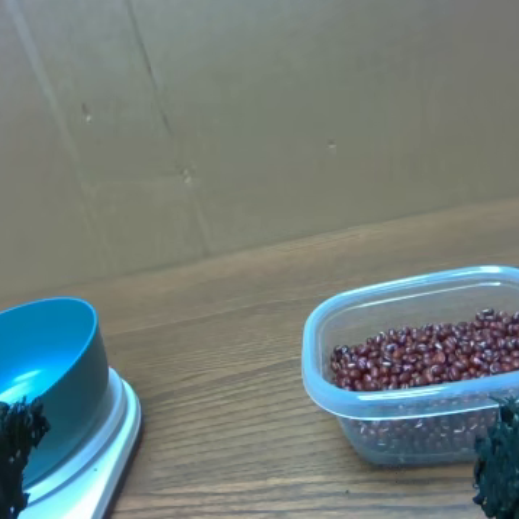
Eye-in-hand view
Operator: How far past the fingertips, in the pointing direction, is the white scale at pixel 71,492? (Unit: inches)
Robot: The white scale at pixel 71,492: 5.6 in.
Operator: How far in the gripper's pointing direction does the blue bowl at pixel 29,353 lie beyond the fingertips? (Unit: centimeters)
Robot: Estimated 25.9 cm.
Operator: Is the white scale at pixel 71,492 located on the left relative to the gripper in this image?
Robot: yes
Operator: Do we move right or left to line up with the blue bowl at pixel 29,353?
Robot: Left, as far as I can tell.
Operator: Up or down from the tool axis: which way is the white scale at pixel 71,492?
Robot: Shift down.
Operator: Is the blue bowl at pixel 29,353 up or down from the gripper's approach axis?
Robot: You'd move down.
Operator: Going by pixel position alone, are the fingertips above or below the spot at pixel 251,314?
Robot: The fingertips appear below the spot at pixel 251,314 in the shot.
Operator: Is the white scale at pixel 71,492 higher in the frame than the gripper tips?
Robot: No.
